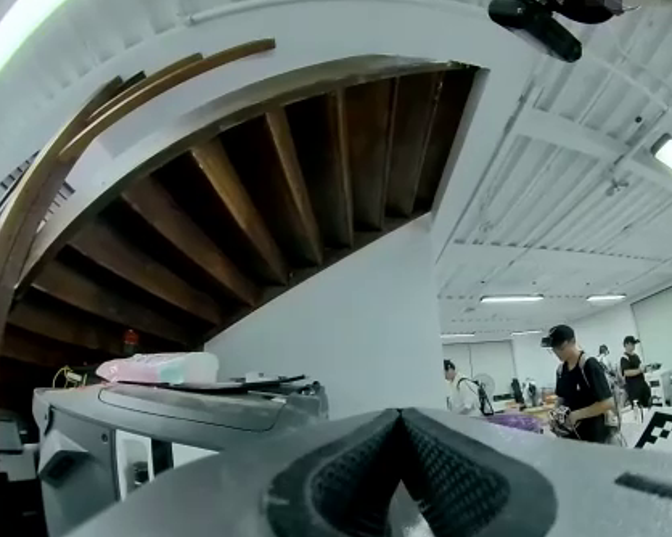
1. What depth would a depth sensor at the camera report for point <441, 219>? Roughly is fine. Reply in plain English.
That's 6 ft.
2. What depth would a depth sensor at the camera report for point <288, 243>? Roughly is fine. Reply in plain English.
That's 5 ft.
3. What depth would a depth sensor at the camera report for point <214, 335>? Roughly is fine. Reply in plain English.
That's 6 ft.
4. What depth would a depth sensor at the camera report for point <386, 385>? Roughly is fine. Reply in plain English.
That's 5 ft.
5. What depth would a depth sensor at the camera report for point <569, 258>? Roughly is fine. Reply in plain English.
That's 8 ft.
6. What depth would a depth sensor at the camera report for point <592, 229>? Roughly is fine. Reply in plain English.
That's 6 ft.
